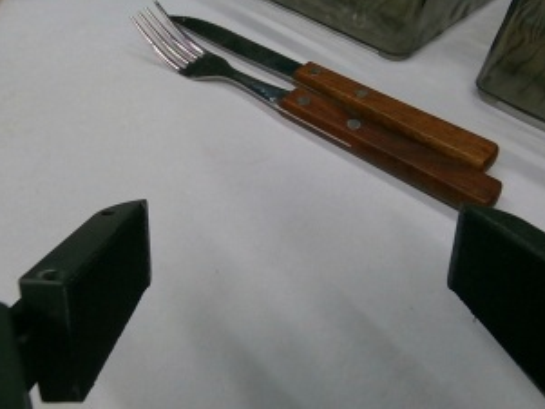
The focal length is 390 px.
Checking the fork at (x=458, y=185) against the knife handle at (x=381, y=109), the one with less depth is the fork.
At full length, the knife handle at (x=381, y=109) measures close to 95 mm.
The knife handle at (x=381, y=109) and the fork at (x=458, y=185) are 47 mm apart.
